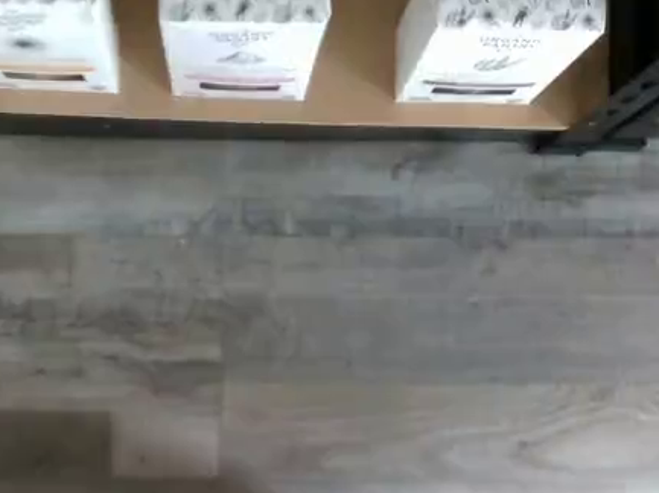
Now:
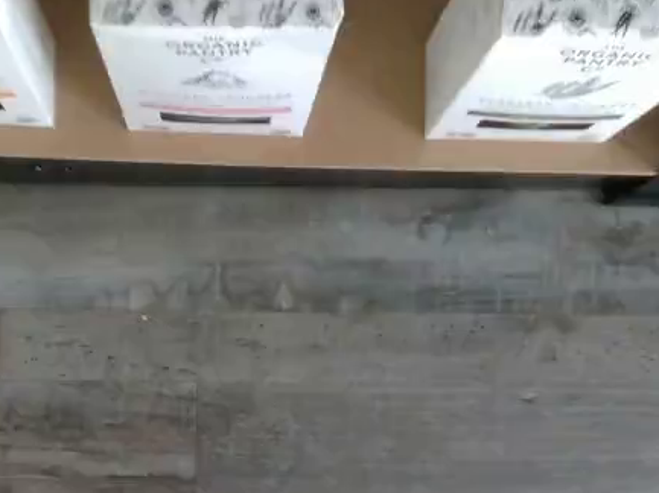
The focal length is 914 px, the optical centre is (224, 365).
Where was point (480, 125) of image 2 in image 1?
[433, 91]
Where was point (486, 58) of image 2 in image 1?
[429, 43]
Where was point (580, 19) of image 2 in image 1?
[490, 16]
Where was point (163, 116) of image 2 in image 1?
[202, 85]
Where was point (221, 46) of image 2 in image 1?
[247, 35]
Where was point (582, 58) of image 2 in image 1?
[495, 43]
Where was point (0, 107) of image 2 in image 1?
[82, 78]
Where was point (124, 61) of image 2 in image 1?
[178, 45]
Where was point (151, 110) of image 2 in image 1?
[193, 80]
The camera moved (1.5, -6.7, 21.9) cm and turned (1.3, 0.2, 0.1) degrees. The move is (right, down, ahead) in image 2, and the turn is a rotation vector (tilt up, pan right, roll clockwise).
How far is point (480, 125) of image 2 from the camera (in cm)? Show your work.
Same point in image 1: (433, 91)
Lens distortion: small
Without the rotation = (433, 91) rotated by (-1.3, -0.2, -0.1) degrees = (428, 113)
Shift in x = 428 - 480 = -52 px
Pixels from centre = 428 - 224 = 204 px
Depth = (focal length * move right - pixels from centre * move ahead) / shift = (914 * 1.5 - 204 * 21.9) / (-52) = (1371 - 4467.6) / (-52) = -3096.6 / (-52) = 59.5 cm
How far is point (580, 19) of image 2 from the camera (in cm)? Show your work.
Same point in image 1: (490, 16)
Lens distortion: small
Without the rotation = (490, 16) rotated by (-1.3, -0.2, -0.1) degrees = (484, 39)
Shift in x = 484 - 580 = -96 px
Pixels from centre = 484 - 224 = 260 px
Depth = (focal length * move right - pixels from centre * move ahead) / shift = (914 * 1.5 - 260 * 21.9) / (-96) = (1371 - 5694) / (-96) = -4323 / (-96) = 45.0 cm
